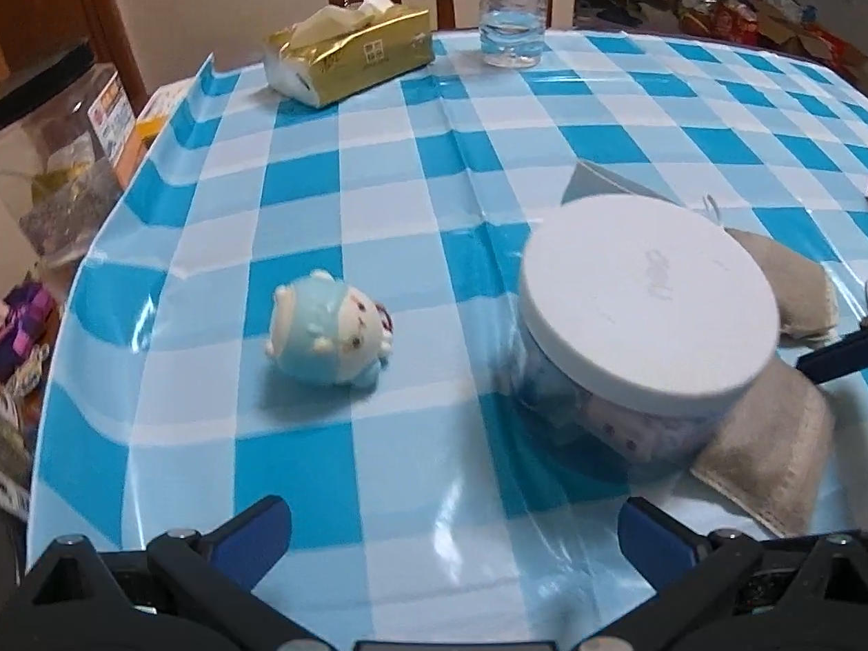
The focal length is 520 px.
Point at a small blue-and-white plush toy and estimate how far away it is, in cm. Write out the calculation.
Position in the image: (328, 335)
Opposite edges: (323, 385), (338, 280)
Apparent span = √((338 − 323)² + (385 − 280)²) = 106 px
Actual span ≈ 4.4 cm
Depth = focal length × actual span ÷ apparent span = 520 × 4.4 ÷ 106 = 21.6 cm
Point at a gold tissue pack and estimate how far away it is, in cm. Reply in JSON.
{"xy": [340, 52], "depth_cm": 35.4}
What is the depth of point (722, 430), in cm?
20.3
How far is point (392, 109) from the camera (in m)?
0.37
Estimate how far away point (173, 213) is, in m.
0.31
